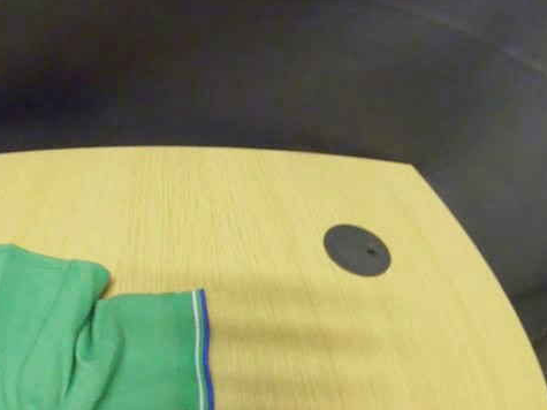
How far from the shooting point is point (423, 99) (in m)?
0.36

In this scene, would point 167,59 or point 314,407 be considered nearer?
point 314,407

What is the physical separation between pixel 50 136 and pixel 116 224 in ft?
0.59

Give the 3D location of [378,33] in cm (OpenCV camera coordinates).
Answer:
(11.1, -18.8, 31.1)

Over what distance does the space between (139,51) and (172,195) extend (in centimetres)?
15.8

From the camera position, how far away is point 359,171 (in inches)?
15.17

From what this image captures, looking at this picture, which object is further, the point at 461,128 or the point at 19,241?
the point at 461,128

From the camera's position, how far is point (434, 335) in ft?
0.74

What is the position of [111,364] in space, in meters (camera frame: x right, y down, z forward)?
(-0.079, 0.090, 0.154)

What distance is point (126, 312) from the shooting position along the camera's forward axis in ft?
0.60

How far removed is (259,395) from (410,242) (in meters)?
0.20

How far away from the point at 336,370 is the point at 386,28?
1.078 feet

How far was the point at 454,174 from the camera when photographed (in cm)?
42.2

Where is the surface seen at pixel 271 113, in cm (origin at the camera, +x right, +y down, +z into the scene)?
(0.2, -10.6, 36.8)

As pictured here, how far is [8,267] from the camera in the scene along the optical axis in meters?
0.18

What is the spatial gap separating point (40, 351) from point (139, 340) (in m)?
0.06

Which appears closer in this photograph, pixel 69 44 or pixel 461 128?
pixel 69 44

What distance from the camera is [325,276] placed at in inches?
9.64

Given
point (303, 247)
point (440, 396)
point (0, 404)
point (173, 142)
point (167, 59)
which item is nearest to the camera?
point (0, 404)

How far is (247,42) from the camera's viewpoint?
0.31 meters

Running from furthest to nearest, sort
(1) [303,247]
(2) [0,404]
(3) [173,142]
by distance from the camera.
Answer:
(3) [173,142] > (1) [303,247] > (2) [0,404]

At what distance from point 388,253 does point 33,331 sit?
25.7 cm

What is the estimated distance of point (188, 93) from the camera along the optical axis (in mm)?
337
